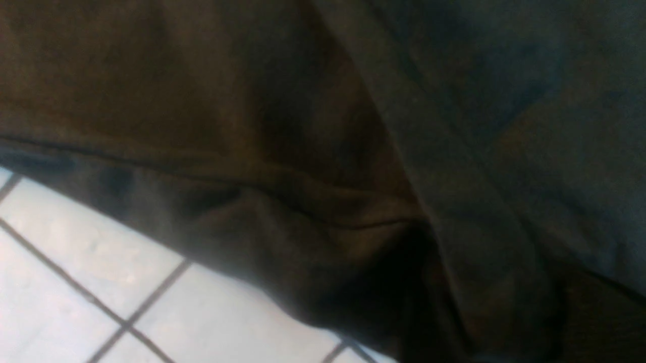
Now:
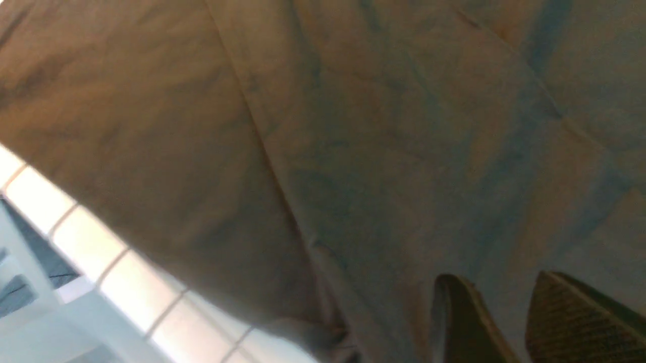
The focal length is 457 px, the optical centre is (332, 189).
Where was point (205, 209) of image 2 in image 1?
out of view
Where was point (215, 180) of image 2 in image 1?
out of view
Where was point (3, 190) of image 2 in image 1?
out of view
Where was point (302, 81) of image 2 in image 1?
out of view
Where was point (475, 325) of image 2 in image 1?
on the gripper
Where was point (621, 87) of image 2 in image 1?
out of view
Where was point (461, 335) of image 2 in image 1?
on the gripper
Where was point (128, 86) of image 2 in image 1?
out of view
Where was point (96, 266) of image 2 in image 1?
out of view
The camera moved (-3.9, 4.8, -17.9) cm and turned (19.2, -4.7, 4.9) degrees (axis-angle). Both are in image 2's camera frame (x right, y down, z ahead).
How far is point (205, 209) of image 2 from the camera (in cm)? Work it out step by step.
Same point in image 1: out of view, so can't triangulate
Depth by eye ≈ 30.7 cm
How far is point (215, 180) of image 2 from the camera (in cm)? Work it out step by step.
Same point in image 1: out of view, so can't triangulate
Depth by eye ≈ 31.0 cm
